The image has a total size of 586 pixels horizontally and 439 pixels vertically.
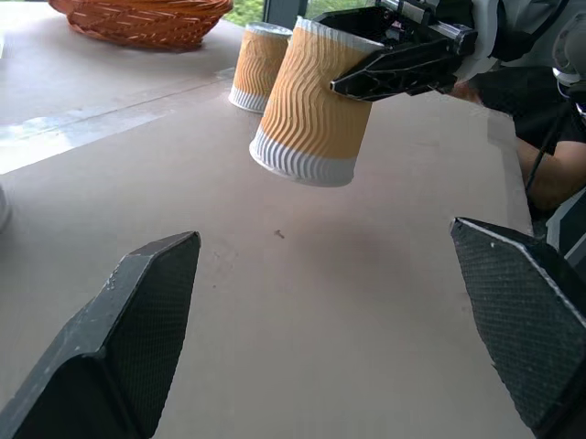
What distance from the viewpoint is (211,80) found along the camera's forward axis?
45.1cm

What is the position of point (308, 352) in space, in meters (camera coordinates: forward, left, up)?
(0.171, -0.007, -0.063)

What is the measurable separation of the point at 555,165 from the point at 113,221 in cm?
83.4

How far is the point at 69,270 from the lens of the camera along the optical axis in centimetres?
17.9

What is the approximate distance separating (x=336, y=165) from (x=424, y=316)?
0.344ft

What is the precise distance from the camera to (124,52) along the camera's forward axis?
46.4 cm

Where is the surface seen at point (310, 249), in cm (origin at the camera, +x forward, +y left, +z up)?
(23.3, -1.1, -1.8)

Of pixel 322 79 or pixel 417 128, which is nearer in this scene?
pixel 322 79

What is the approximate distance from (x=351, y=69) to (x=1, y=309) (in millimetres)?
205

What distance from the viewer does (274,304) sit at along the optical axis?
7.51 inches

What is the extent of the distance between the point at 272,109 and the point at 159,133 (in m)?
0.137

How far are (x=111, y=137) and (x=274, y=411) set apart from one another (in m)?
0.253

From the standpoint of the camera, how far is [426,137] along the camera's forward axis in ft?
1.486

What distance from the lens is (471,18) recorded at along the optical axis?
222 mm

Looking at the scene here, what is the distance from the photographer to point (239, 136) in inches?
13.54

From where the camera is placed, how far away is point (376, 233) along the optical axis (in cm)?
26.1

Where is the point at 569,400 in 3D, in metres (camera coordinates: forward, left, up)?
(0.061, -0.047, -0.031)

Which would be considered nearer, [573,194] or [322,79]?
[322,79]

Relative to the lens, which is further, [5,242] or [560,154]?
[560,154]

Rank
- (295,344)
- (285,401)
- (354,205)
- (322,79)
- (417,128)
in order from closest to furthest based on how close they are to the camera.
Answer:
(285,401) < (295,344) < (322,79) < (354,205) < (417,128)

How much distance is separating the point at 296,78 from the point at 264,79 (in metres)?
0.182

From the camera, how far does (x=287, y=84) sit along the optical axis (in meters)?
0.216

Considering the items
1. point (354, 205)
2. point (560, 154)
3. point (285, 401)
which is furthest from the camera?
point (560, 154)
